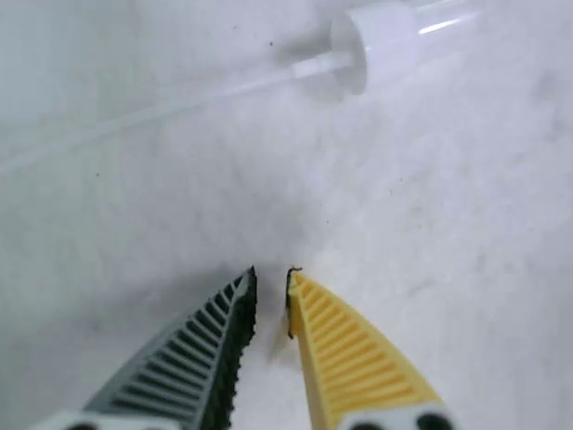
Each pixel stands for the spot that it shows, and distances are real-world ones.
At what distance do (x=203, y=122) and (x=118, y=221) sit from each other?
4.5 cm

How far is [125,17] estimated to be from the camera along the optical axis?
150 millimetres

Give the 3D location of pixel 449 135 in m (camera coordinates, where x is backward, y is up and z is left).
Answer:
(-0.153, 0.029, -0.059)

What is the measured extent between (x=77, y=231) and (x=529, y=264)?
15.6 centimetres

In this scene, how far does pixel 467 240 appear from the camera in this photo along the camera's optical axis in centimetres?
14.8

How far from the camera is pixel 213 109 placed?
5.86 inches

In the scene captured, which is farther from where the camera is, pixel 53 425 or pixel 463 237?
pixel 463 237

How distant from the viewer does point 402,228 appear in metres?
0.147

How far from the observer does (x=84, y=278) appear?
13.8 cm

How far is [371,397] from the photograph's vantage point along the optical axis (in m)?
0.089

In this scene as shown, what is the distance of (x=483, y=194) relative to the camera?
0.151 meters

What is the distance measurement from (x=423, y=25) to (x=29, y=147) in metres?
0.140

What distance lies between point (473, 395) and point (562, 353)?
0.036 metres

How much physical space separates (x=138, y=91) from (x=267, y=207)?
0.060 meters

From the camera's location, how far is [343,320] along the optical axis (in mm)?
108

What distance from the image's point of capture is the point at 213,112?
0.488 ft

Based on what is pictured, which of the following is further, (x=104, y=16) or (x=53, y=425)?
(x=104, y=16)

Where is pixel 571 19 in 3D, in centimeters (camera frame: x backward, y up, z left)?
(-16.3, 7.7, -11.2)

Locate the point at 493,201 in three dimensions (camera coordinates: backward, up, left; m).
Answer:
(-0.151, 0.005, -0.074)
